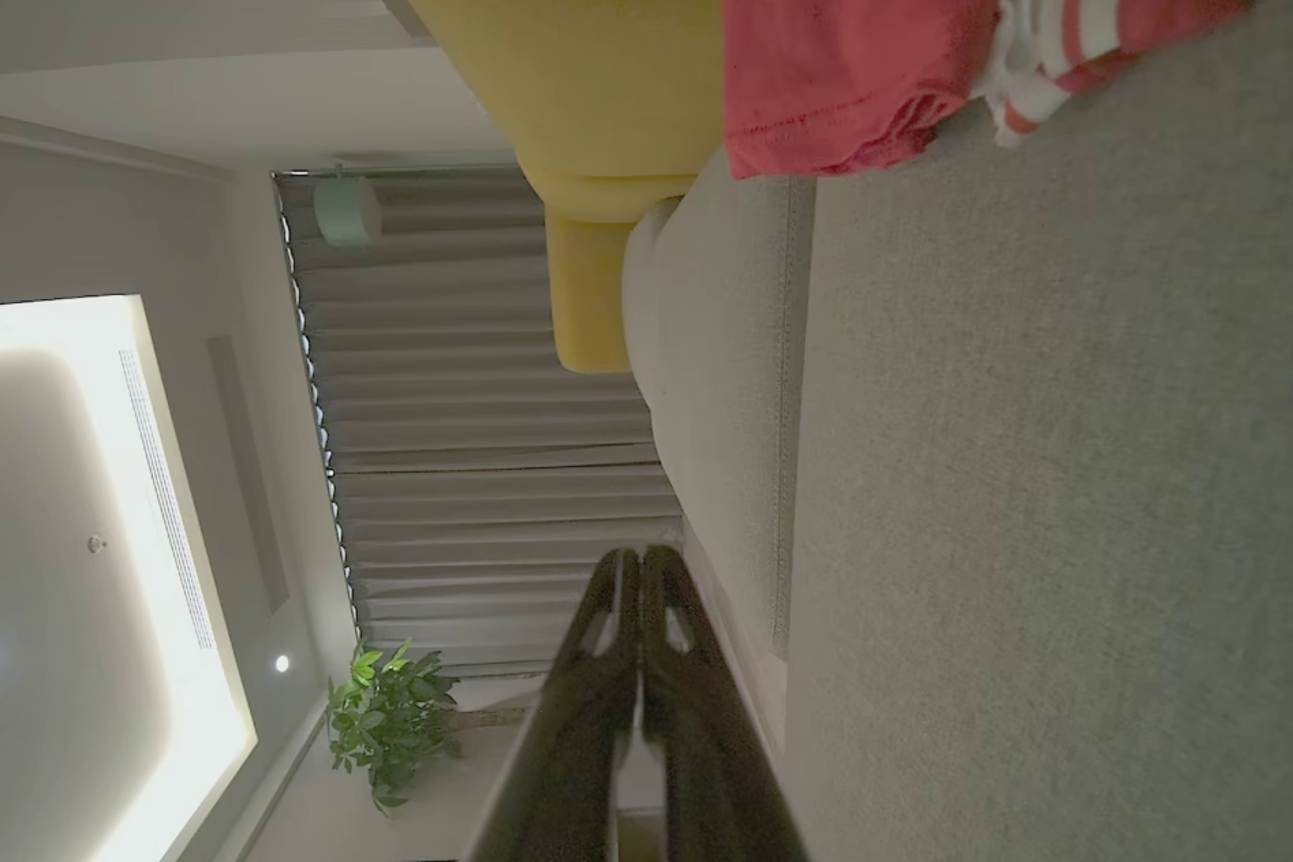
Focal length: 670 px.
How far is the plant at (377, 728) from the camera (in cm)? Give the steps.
Real size ≈ 58.5 cm
Edges: (330, 734), (450, 719)
Apparent size = √((450 − 330)² + (734 − 719)²) = 121 px
Distance = focal length × real size / apparent size = 670 × 58.5 / 121 = 323.9 cm
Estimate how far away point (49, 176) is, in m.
2.207
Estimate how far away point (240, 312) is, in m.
3.403
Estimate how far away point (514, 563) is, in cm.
402.6
